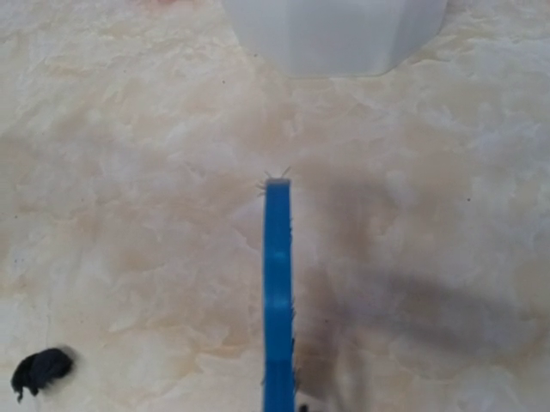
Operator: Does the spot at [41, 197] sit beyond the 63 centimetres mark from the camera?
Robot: no
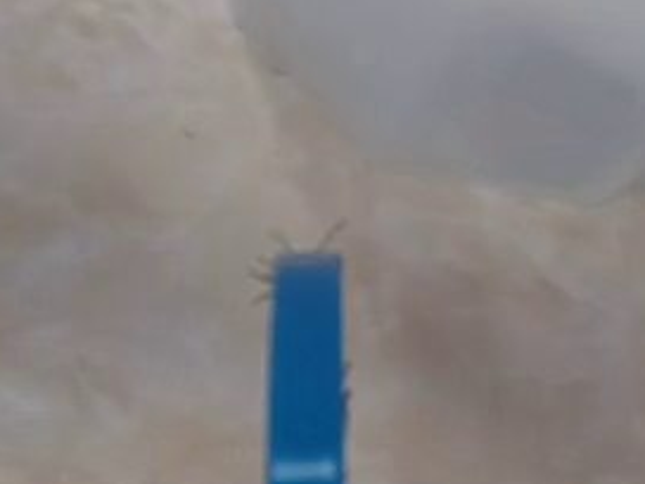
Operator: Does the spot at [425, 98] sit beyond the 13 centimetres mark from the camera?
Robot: yes
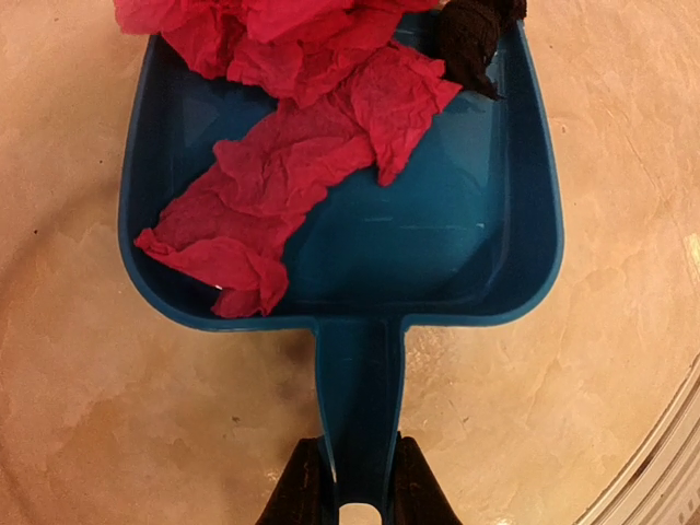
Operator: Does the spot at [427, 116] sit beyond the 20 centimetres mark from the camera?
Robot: no
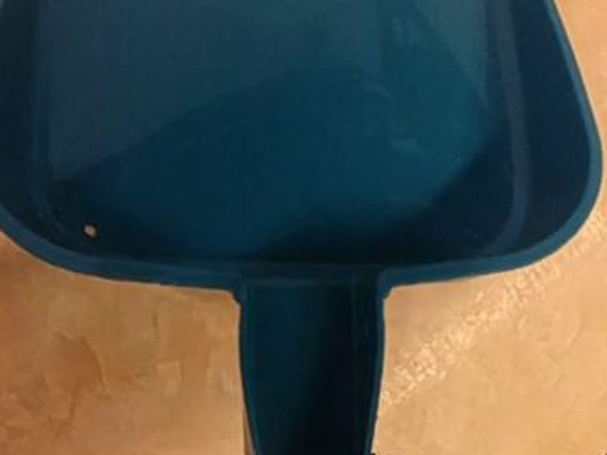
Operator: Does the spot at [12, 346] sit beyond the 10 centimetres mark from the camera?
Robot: yes
